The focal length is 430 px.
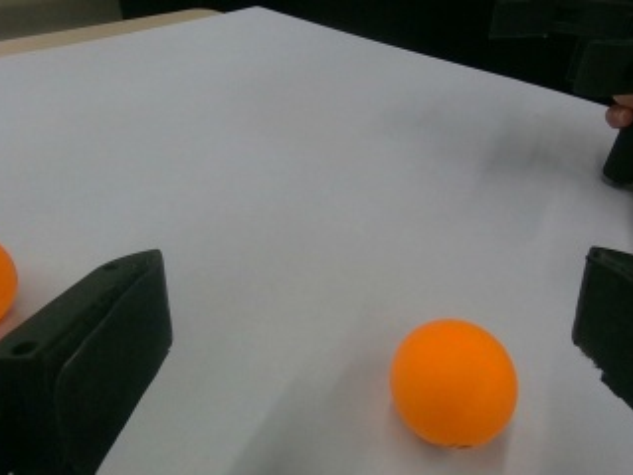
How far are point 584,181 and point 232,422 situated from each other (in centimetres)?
28.1

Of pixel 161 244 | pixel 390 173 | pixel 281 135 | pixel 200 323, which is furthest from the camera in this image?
pixel 281 135

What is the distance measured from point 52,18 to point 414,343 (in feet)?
5.637

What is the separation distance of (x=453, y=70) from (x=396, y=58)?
63mm

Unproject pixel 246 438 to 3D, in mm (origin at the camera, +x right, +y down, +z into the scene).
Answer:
(-23, 66, 142)

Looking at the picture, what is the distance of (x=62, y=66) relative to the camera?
35.8cm

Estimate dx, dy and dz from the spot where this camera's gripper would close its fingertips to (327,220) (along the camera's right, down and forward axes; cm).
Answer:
(-0.7, -1.7, 12.2)

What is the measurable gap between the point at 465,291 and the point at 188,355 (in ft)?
0.416

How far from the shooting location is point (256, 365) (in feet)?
0.535

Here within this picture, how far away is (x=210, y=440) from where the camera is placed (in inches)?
5.52

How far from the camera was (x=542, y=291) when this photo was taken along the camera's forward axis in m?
0.207

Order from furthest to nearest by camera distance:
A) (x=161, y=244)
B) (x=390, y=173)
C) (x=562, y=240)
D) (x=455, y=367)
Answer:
(x=390, y=173) → (x=562, y=240) → (x=161, y=244) → (x=455, y=367)

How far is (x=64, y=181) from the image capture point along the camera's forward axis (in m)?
0.239

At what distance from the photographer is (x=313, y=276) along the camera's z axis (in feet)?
0.661

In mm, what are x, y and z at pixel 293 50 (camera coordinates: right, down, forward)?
(-24, -197, 451)

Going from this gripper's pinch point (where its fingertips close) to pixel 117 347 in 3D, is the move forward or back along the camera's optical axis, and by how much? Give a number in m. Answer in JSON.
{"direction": "back", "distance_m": 0.045}

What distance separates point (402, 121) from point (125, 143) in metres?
0.204

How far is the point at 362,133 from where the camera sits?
12.60 inches

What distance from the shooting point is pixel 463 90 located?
410mm

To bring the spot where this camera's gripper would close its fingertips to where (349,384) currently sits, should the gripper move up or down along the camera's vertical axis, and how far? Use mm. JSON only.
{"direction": "down", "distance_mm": 48}

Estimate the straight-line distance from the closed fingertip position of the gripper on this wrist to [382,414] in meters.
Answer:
0.069

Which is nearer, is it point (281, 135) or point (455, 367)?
point (455, 367)

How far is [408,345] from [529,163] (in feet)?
0.738

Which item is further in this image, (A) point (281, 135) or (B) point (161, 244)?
(A) point (281, 135)

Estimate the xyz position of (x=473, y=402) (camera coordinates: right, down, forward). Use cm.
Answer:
(4.7, 4.9, 12.6)

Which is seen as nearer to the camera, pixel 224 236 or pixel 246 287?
pixel 246 287

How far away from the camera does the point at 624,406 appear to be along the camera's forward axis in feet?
0.532
